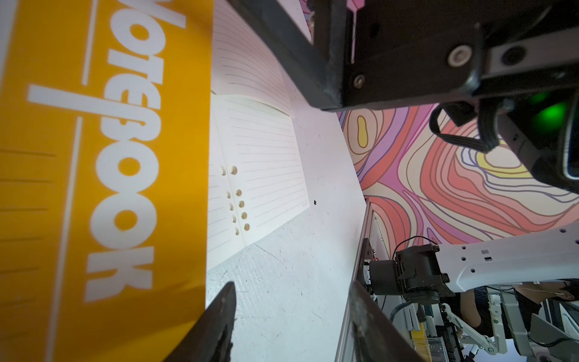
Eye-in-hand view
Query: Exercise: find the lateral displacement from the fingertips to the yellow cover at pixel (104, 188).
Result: 7.6 cm left.
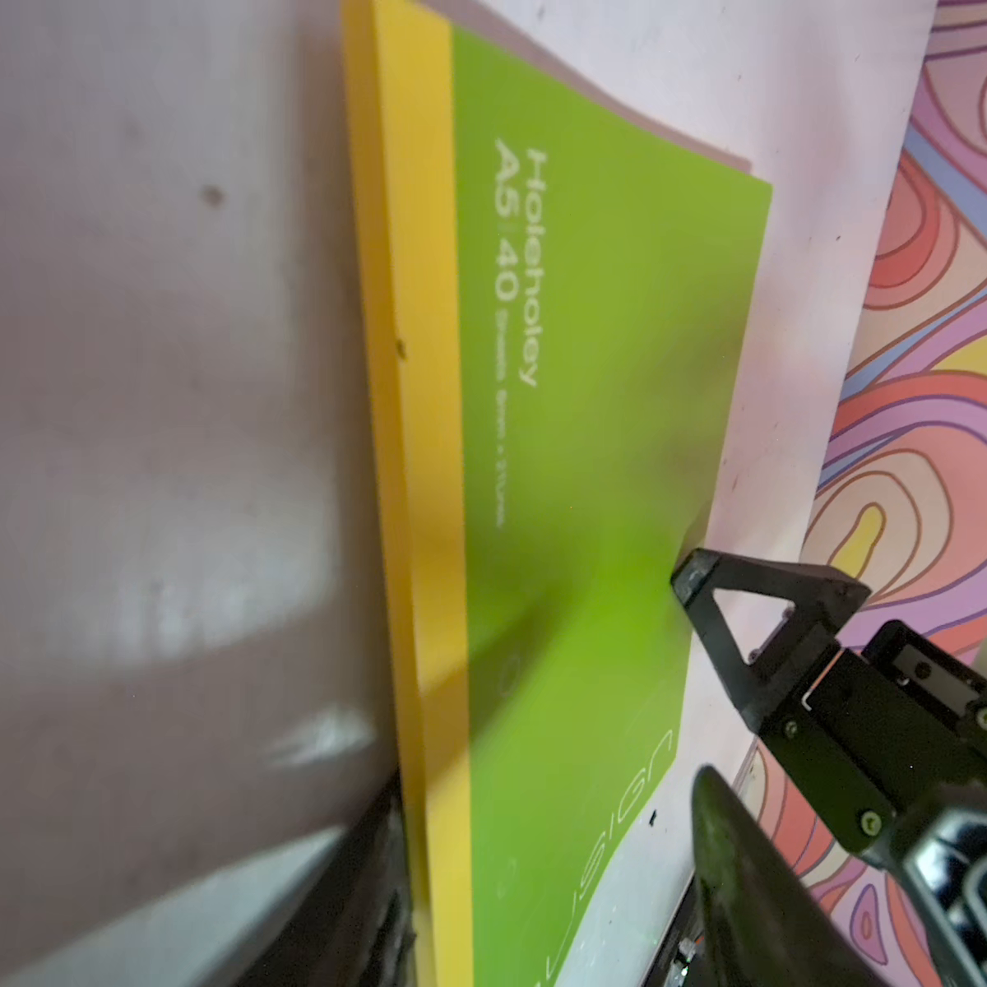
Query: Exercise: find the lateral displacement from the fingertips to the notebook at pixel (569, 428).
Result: 0.4 cm right.
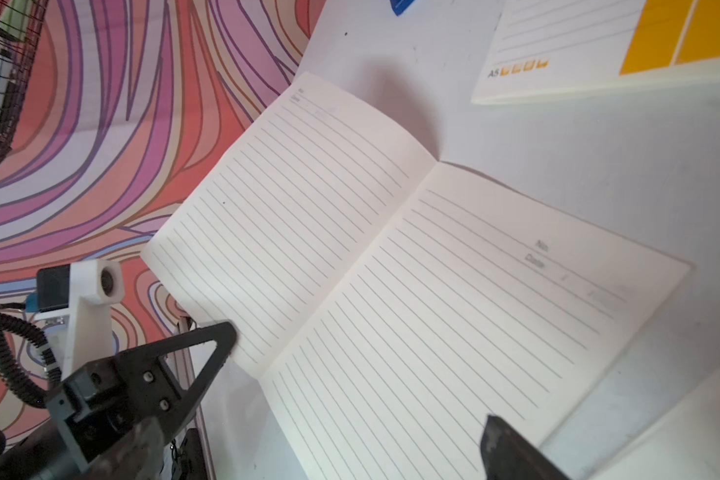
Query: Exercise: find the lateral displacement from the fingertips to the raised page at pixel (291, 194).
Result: 2.9 cm left.
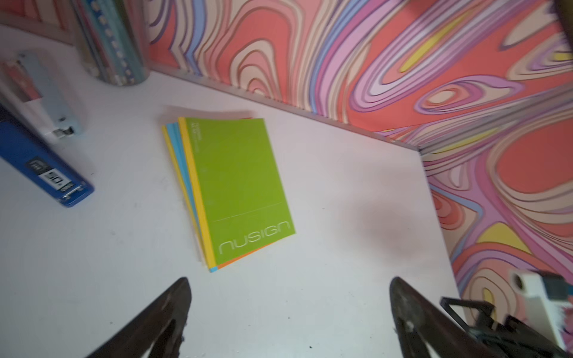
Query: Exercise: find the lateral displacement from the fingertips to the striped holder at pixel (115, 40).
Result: 22.0 cm left.
